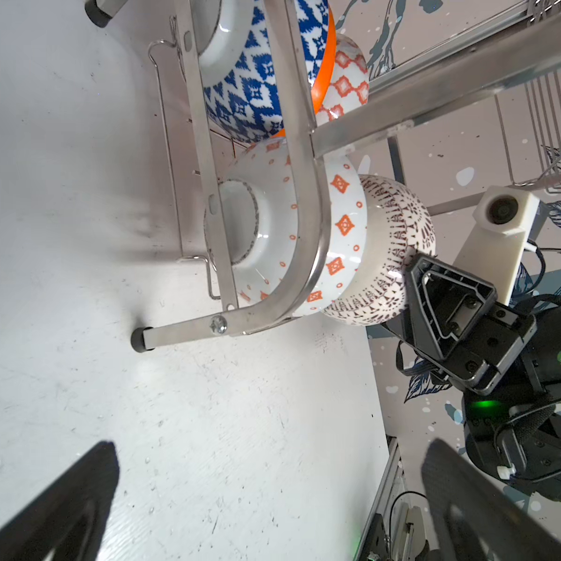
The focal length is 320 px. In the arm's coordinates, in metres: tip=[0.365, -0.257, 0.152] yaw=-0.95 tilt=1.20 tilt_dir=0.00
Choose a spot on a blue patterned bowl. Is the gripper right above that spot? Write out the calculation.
Blue patterned bowl: pixel (240, 100)
Where the gripper would land: (42, 440)
Offset right in the picture ≈ 0.024 m
Offset up in the picture ≈ 0.185 m
Picture right, in the arm's axes = (cos(yaw), sin(yaw)) = (cos(-0.95), sin(-0.95)) = (0.582, -0.813)
Picture up, in the arm's axes = (-sin(yaw), cos(yaw)) = (0.813, 0.582)
Move = offset right × picture right + offset up × picture up = 0.024 × (0.582, -0.813) + 0.185 × (0.813, 0.582) = (0.164, 0.088) m
Goal = tip + move = (0.365, -0.257) + (0.164, 0.088) = (0.529, -0.169) m
Distance to move = √(0.164² + 0.088²) = 0.186 m
Lined up (within 0.02 m)? 0.186 ≥ 0.02, so no
